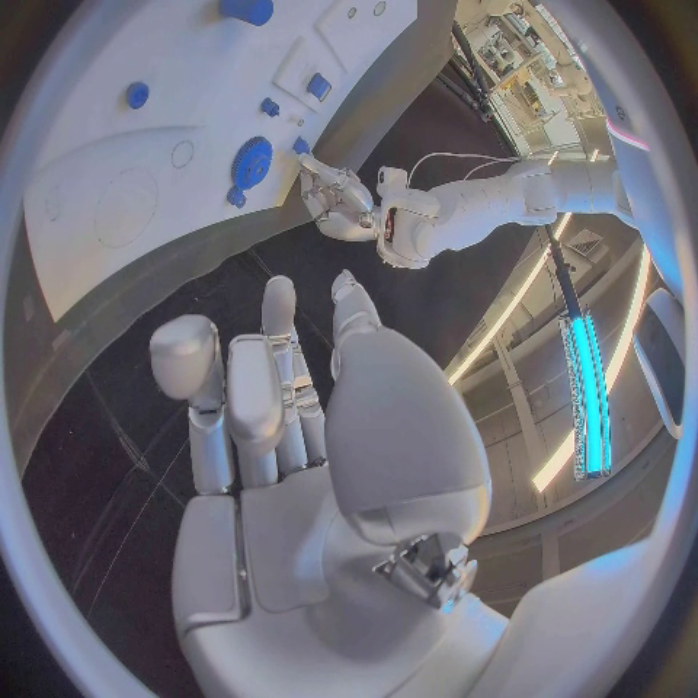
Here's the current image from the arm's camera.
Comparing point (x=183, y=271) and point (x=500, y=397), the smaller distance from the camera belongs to point (x=183, y=271).
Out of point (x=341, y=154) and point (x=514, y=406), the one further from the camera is point (x=514, y=406).
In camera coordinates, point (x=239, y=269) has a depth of 70.7 cm.
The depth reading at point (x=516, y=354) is 215.1 cm.
